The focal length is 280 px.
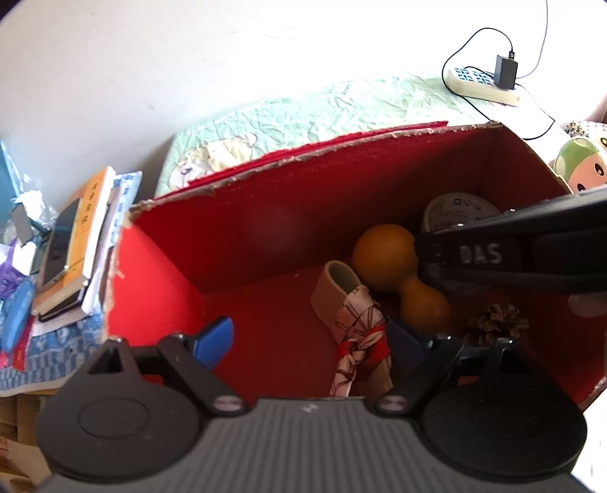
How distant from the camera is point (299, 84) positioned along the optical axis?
0.49 m

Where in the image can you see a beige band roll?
(334,288)

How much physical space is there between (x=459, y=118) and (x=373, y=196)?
12.91 inches

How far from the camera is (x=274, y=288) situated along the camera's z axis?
0.852 feet

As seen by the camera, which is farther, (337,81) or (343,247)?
(337,81)

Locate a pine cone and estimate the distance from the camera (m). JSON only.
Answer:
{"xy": [496, 322], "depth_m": 0.170}

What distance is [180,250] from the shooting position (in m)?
0.20

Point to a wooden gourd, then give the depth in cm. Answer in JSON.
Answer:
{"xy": [383, 254], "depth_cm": 20.7}

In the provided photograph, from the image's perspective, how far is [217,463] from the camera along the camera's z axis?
39 mm

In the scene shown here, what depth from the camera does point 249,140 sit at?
41.6cm

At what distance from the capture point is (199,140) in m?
0.45

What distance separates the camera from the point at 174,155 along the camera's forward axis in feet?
1.44

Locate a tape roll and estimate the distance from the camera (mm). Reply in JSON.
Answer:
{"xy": [455, 210], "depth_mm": 234}

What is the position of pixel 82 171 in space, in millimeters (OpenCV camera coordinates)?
(-537, -187, 473)

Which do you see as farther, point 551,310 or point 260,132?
point 260,132

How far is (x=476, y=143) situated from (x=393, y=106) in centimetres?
29.7

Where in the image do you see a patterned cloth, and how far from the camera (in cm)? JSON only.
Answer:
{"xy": [360, 327], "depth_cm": 18.6}

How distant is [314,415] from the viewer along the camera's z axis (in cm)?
5.6

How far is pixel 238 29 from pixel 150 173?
1.206 feet

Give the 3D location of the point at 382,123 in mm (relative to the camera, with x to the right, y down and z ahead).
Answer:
(109, -201, 400)

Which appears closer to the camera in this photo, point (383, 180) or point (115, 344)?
point (115, 344)

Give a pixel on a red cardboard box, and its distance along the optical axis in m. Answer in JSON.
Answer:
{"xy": [159, 265], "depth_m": 0.190}

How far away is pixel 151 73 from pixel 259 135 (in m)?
0.26
